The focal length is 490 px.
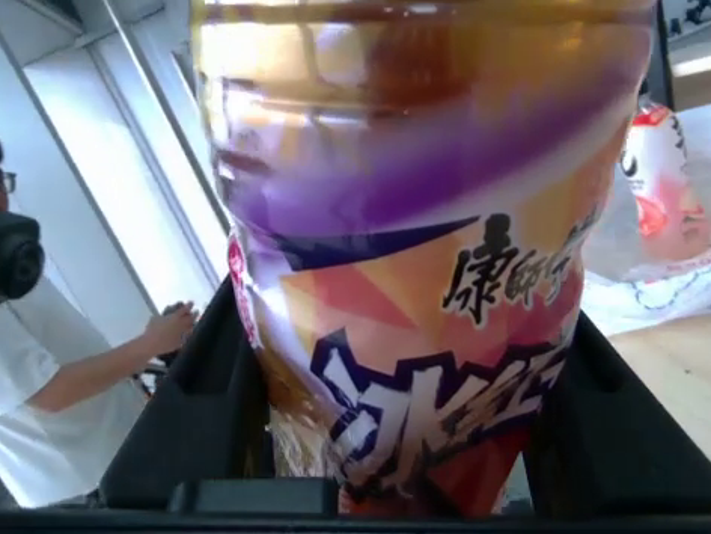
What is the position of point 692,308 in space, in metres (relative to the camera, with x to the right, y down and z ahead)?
(0.308, 0.038, 0.458)

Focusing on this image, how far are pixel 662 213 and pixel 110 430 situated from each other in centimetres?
109.2

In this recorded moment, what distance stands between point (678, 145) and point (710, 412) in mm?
325

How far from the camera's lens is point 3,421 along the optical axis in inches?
38.03

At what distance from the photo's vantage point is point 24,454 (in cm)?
97.7

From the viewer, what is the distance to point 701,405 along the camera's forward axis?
14.26 inches

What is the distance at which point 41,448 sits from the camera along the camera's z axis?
0.982 m

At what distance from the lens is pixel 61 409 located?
99.1cm

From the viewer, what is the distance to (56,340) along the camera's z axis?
108.3cm

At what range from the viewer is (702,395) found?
14.51 inches

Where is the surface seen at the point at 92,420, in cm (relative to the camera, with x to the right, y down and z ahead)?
(-55.6, 32.4, 104.7)

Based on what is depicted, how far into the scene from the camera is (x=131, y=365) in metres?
1.066

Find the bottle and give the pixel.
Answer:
(411, 190)
